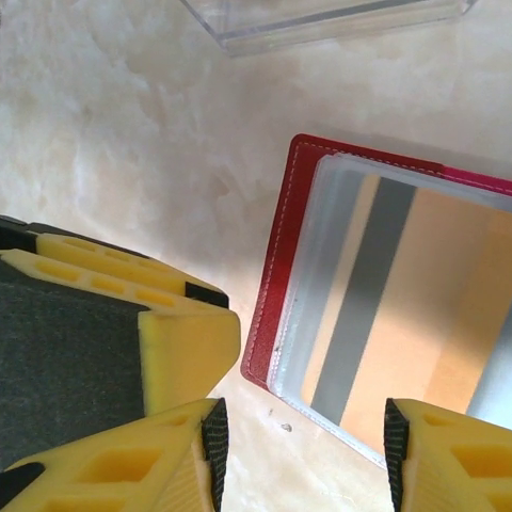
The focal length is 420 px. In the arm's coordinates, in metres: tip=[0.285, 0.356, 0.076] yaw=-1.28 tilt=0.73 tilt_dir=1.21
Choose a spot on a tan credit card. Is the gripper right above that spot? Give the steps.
Tan credit card: pixel (433, 264)
Going straight down, the gripper lands at: (401, 363)
Gap right in the picture ≈ 0.011 m
Gap up in the picture ≈ 0.033 m
Picture right, in the arm's axes = (cos(yaw), sin(yaw)) = (cos(-1.28), sin(-1.28)) = (0.287, -0.958)
Picture up, in the arm's axes = (-sin(yaw), cos(yaw)) = (0.958, 0.287)
Move = gap right × picture right + gap up × picture up = 0.011 × (0.287, -0.958) + 0.033 × (0.958, 0.287) = (0.035, -0.001) m
New position = tip + move = (0.285, 0.356) + (0.035, -0.001) = (0.320, 0.355) m
Distance to move = √(0.035² + (-0.001)²) = 0.035 m
Lined up (within 0.02 m)? 0.035 ≥ 0.02, so no
